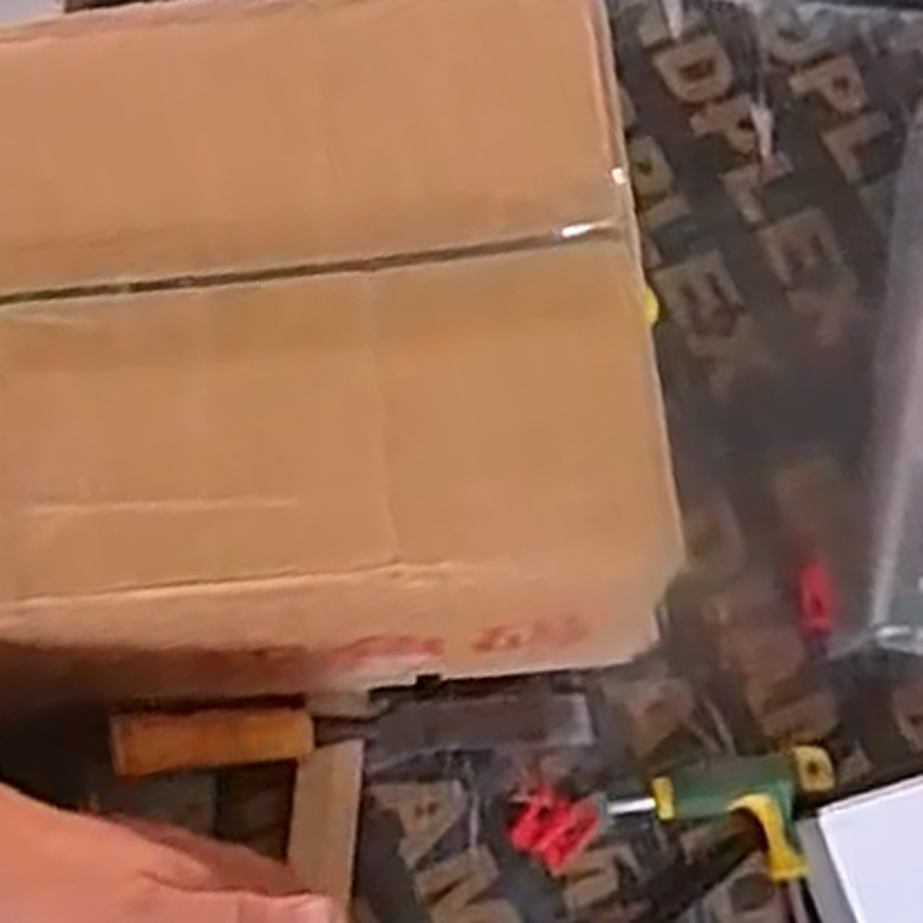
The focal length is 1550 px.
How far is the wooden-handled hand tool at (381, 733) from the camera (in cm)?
62.0
